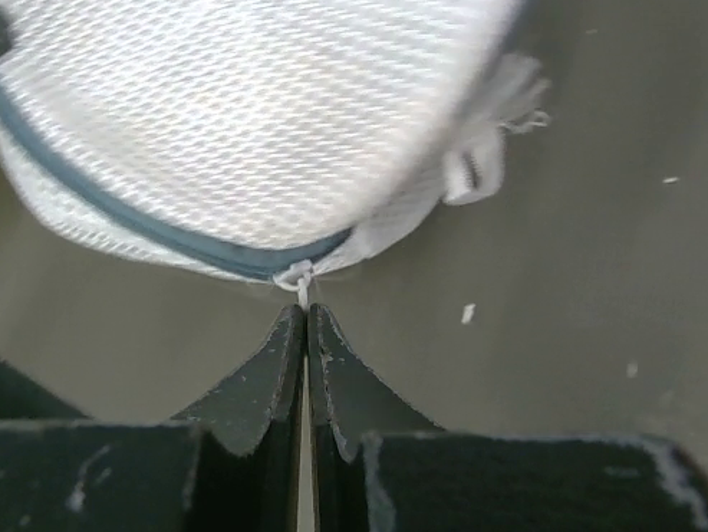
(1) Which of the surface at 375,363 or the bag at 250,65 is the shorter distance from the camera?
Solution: The bag at 250,65.
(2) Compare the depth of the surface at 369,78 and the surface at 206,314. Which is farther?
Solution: The surface at 206,314.
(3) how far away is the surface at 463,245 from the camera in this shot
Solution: Roughly 23.1cm.
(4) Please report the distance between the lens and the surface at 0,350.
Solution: Roughly 28.7cm.
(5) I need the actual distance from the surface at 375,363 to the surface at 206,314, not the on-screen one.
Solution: Roughly 8.2cm.
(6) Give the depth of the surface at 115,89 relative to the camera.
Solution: Roughly 15.2cm.
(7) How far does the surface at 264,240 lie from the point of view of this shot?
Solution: Roughly 14.4cm.
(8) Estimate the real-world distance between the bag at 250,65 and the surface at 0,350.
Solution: Roughly 23.3cm.
